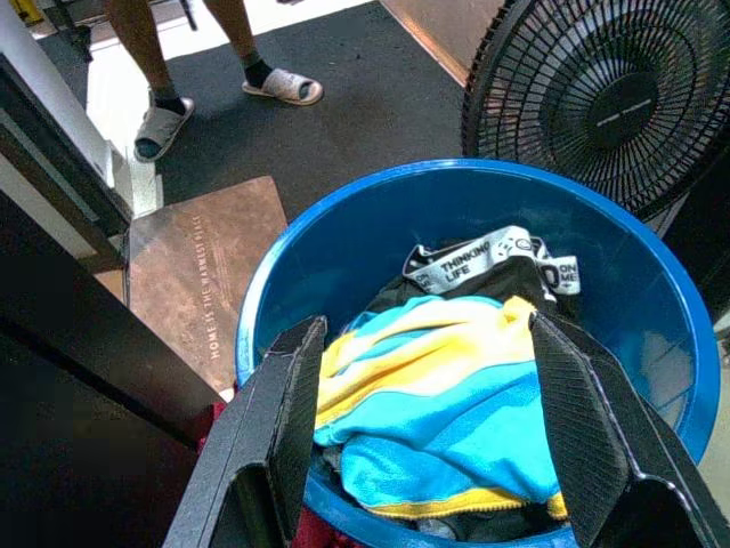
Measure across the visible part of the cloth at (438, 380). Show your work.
Real size ≈ 16.0 cm
Opposite edges: (438, 297), (440, 516)
Apparent size = √((440 - 438)² + (516 - 297)²) = 219 px
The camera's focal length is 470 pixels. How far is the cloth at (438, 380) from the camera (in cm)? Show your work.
Depth = focal length · real size / apparent size = 470 · 16.0 / 219 = 34.3 cm
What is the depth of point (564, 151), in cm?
50.6
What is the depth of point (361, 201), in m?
0.408
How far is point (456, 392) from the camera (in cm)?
32.3
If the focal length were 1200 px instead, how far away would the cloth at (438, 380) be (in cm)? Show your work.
Depth = focal length · real size / apparent size = 1200 · 16.0 / 219 = 87.7 cm
